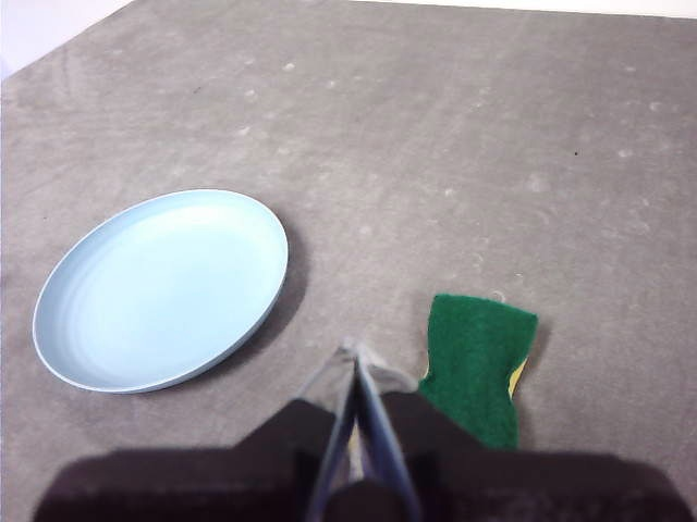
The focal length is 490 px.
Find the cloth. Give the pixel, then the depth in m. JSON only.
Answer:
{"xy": [477, 368], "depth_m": 0.288}

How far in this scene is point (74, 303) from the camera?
0.406m

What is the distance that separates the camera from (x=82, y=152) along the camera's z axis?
0.573 meters

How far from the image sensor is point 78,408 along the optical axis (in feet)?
1.142

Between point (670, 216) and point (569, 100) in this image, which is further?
point (569, 100)

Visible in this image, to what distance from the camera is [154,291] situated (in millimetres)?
406

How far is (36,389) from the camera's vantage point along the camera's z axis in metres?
0.363

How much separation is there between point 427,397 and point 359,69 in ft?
1.513

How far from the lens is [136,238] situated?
17.69 inches

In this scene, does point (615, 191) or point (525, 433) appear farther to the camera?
point (615, 191)

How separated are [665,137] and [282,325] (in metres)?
0.384

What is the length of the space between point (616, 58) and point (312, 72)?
1.166 feet

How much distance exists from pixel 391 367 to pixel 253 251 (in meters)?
0.160

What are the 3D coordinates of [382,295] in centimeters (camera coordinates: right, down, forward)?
(2.0, 2.7, 37.7)

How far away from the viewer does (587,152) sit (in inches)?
17.78

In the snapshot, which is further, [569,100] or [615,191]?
[569,100]

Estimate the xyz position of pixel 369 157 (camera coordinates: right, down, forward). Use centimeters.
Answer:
(1.3, -10.4, 49.5)

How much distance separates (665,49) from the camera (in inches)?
21.53
